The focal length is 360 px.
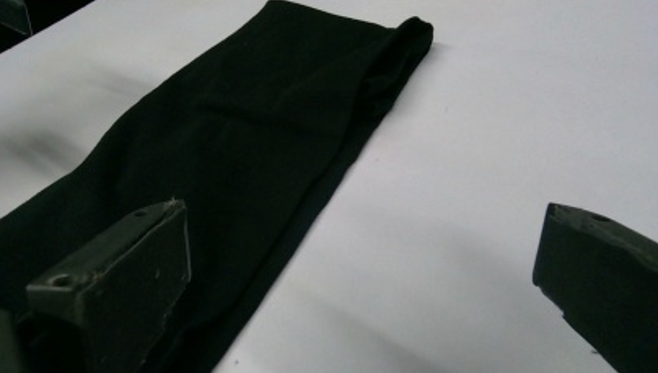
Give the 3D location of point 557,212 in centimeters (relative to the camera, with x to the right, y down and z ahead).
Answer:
(5.5, 0.6, 8.6)

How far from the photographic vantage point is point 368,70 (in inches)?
9.27

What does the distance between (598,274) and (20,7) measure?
34.2cm

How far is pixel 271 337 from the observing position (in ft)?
0.532

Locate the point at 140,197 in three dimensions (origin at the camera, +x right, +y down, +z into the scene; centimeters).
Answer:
(-12.0, 0.7, 22.3)

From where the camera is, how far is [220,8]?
0.434 metres

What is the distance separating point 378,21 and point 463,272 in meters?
0.257

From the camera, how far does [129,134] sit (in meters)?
0.261

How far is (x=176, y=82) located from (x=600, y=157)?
0.302 meters

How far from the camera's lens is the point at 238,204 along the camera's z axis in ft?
0.694

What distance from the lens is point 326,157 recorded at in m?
0.226

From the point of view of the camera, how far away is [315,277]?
0.177 m

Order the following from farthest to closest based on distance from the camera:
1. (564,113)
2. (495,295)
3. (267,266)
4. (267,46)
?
(267,46) > (564,113) > (267,266) > (495,295)

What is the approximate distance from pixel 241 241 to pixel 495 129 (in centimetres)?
16.3

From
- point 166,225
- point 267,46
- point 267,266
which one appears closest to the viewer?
point 166,225

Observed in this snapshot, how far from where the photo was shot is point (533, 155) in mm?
196

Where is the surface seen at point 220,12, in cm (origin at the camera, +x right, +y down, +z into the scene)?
(-13.2, -21.2, 42.6)

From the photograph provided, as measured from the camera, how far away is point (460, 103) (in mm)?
236

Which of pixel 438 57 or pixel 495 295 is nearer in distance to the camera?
pixel 495 295

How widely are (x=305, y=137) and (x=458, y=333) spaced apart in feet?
0.483

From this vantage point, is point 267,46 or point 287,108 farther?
point 267,46

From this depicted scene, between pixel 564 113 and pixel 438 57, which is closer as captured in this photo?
pixel 564 113

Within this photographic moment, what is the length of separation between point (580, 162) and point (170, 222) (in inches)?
7.87
